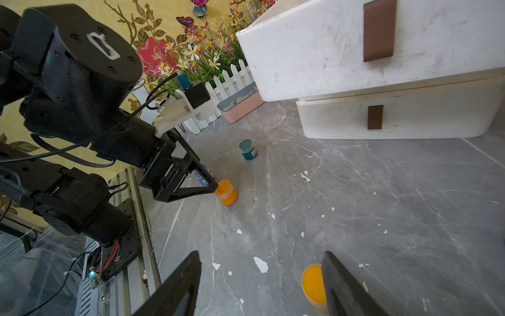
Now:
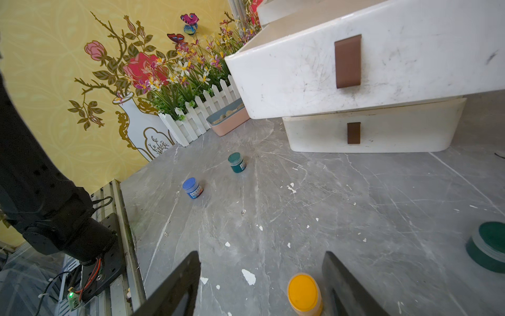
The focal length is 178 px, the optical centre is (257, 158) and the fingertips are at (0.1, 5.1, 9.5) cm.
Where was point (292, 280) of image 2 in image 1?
[307, 270]
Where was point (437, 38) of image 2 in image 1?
out of view
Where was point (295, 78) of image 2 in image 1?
[315, 52]
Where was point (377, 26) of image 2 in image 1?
out of view
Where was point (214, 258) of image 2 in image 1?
[226, 245]
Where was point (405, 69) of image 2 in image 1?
[450, 33]
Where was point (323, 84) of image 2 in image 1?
[346, 58]
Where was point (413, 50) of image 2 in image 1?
[463, 8]
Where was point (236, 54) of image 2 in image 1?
[248, 28]
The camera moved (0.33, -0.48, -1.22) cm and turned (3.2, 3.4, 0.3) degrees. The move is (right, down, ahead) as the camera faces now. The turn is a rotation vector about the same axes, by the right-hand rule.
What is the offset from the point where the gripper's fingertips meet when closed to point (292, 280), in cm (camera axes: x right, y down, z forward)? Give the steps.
Same point in image 1: (307, 270)
Lens distortion: small
With the camera's turn undone = (307, 270) rotated by (-3.2, -3.4, -0.3) degrees = (298, 282)
Shift in x = 298 - 292 = 6 px, too small to triangulate
Estimated depth: about 19.2 cm
Right of the camera: about 3.8 cm
Down from the camera: about 12.2 cm
From the fingertips = (right, down, depth) - fingertips = (3.8, 12.2, 19.2) - (0.1, 5.1, 9.5) = (3.7, 7.1, 9.7) cm
Between the fingers? no
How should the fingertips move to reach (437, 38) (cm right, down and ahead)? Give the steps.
Same point in image 1: out of view, so can't triangulate
Estimated depth: about 13.0 cm
Right of the camera: about 13.2 cm
Down from the camera: about -8.3 cm
From the fingertips = (right, down, depth) - fingertips = (13.2, -8.3, 13.0) - (0.1, 5.1, 9.5) = (13.1, -13.4, 3.5) cm
Between the fingers? no
